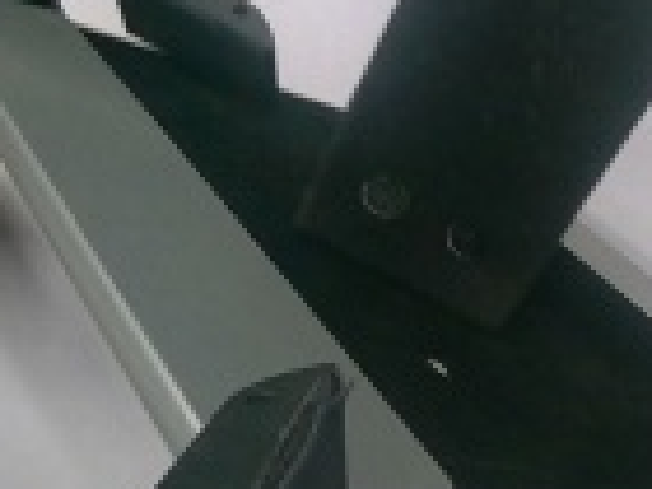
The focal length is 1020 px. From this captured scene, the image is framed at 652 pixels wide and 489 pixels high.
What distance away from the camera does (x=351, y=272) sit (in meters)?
0.187

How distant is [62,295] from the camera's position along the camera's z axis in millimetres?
311

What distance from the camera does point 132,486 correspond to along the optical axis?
0.822 ft

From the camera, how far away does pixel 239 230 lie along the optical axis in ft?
0.605

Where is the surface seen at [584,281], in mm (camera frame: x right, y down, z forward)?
(60, 8, 232)

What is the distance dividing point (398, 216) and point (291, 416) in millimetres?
109

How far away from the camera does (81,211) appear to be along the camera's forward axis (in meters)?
0.169

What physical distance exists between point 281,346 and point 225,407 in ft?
0.217

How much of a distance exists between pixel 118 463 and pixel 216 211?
97 mm

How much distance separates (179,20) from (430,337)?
0.340 feet

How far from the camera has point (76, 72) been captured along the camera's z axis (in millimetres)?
219

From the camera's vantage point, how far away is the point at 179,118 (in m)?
0.217

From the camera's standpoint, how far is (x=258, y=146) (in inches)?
8.69

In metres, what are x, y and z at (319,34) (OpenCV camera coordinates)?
(0.000, -0.076, 0.391)

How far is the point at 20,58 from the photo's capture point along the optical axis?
8.40 inches

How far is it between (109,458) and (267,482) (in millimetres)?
192

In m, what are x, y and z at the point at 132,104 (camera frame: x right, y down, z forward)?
(-0.036, -0.027, 0.214)
